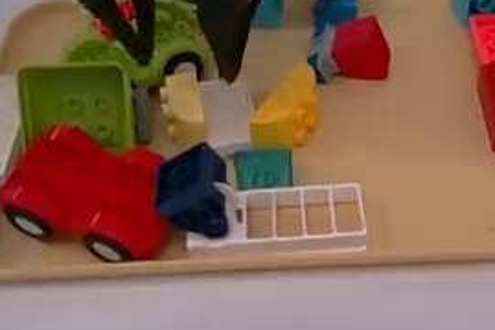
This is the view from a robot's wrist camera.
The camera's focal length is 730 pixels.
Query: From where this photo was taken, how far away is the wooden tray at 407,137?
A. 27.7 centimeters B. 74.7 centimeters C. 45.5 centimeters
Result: C.
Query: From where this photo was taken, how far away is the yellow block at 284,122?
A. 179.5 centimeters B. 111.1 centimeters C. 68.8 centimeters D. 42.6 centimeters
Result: D.
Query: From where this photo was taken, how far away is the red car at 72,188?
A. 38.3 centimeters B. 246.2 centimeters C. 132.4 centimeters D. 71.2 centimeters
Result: A.
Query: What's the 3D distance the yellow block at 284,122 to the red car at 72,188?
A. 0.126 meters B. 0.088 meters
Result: A.
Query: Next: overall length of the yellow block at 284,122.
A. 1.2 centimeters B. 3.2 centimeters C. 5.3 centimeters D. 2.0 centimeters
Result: C.
